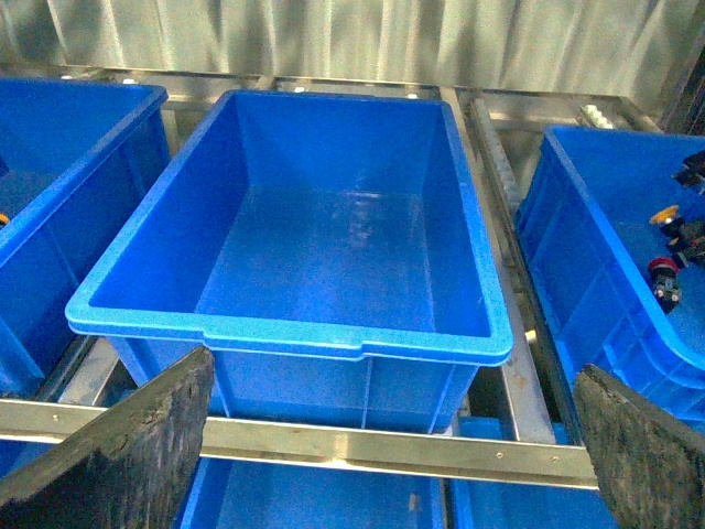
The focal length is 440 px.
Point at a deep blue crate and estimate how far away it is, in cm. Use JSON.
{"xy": [312, 236], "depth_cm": 69.4}
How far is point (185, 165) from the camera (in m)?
0.512
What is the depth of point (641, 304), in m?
0.390
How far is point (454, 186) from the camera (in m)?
0.556
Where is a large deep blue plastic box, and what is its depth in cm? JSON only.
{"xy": [588, 237], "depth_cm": 49.1}
